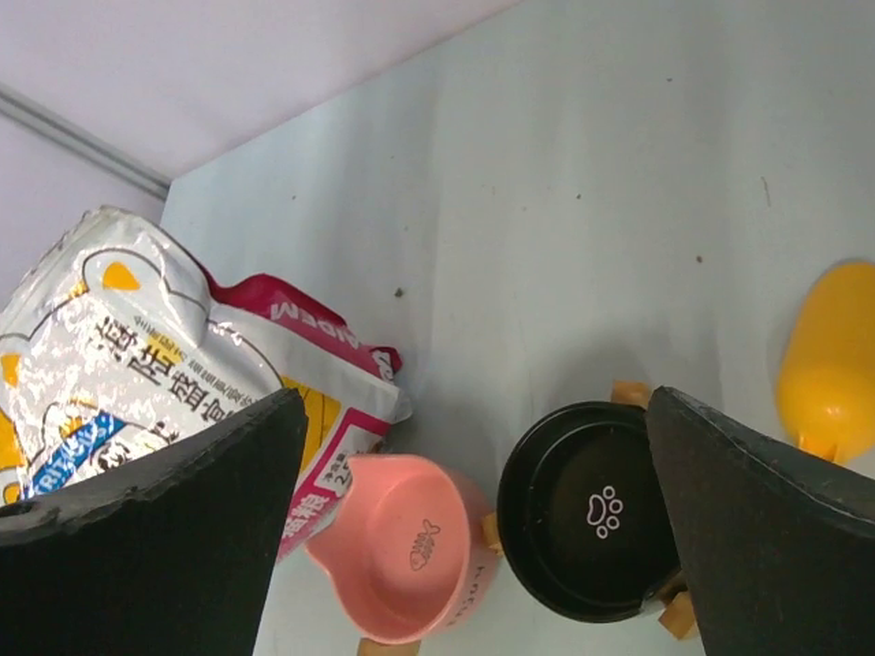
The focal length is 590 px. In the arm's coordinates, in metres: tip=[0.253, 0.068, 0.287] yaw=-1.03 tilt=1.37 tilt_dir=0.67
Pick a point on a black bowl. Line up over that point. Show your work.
Black bowl: pixel (583, 520)
Spot straight below the gripper: (720, 523)
Error right in the image ≈ -0.079 m
Error up in the image ≈ 0.005 m
Image right, in the arm's axes = (cos(yaw), sin(yaw)) = (cos(-1.03), sin(-1.03)) = (0.515, -0.857)
Image up, in the arm's axes = (-sin(yaw), cos(yaw)) = (0.857, 0.515)
Move = error right * image right + error up * image up = -0.079 * (0.515, -0.857) + 0.005 * (0.857, 0.515) = (-0.036, 0.070) m
Goal = tip + move = (0.253, 0.068) + (-0.036, 0.070) = (0.217, 0.138) m
Length of the move = sqrt((-0.036)^2 + 0.070^2) = 0.079 m
Lined up before the move (within 0.02 m)? 0.079 >= 0.02, so no
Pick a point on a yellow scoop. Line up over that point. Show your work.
Yellow scoop: pixel (837, 383)
Spot straight below the gripper: (720, 523)
Error right in the image ≈ 0.080 m
Error up in the image ≈ 0.063 m
Image right, in the arm's axes = (cos(yaw), sin(yaw)) = (cos(-1.03), sin(-1.03)) = (0.515, -0.857)
Image up, in the arm's axes = (-sin(yaw), cos(yaw)) = (0.857, 0.515)
Move = error right * image right + error up * image up = 0.080 * (0.515, -0.857) + 0.063 * (0.857, 0.515) = (0.095, -0.036) m
Goal = tip + move = (0.253, 0.068) + (0.095, -0.036) = (0.348, 0.032) m
Length of the move = sqrt(0.095^2 + (-0.036)^2) = 0.102 m
Lined up before the move (within 0.02 m)? 0.102 >= 0.02, so no
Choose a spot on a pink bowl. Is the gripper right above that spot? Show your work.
Pink bowl: pixel (406, 559)
Spot straight below the gripper: (720, 523)
Error right in the image ≈ -0.223 m
Error up in the image ≈ -0.013 m
Image right, in the arm's axes = (cos(yaw), sin(yaw)) = (cos(-1.03), sin(-1.03)) = (0.515, -0.857)
Image up, in the arm's axes = (-sin(yaw), cos(yaw)) = (0.857, 0.515)
Move = error right * image right + error up * image up = -0.223 * (0.515, -0.857) + (-0.013) * (0.857, 0.515) = (-0.126, 0.184) m
Goal = tip + move = (0.253, 0.068) + (-0.126, 0.184) = (0.127, 0.252) m
Length of the move = sqrt((-0.126)^2 + 0.184^2) = 0.223 m
Lined up (within 0.02 m)? 0.223 >= 0.02, so no
